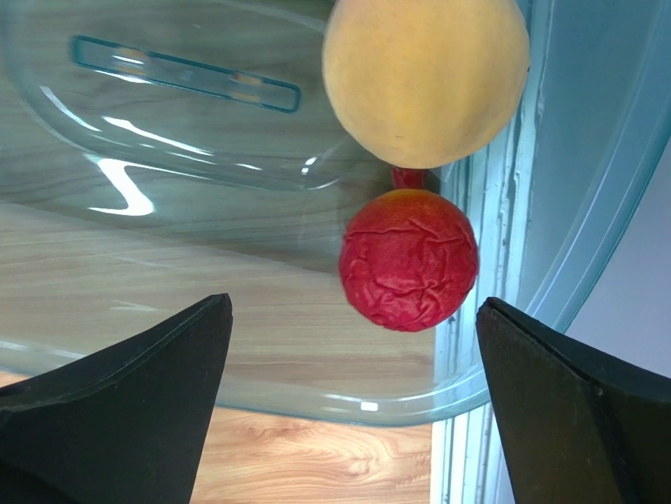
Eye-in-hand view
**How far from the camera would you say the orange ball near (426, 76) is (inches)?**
5.9 in

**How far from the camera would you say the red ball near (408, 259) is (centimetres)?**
19.1 cm

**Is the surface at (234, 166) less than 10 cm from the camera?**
no

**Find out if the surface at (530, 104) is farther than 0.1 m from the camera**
yes

